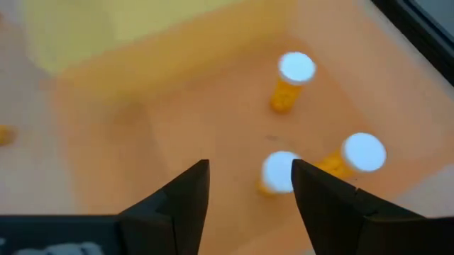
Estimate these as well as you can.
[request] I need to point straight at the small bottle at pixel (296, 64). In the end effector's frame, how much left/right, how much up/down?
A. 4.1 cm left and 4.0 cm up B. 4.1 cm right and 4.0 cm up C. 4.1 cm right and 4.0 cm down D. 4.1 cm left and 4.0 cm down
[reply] B
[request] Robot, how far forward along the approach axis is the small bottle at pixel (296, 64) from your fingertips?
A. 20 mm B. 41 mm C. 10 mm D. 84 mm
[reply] D
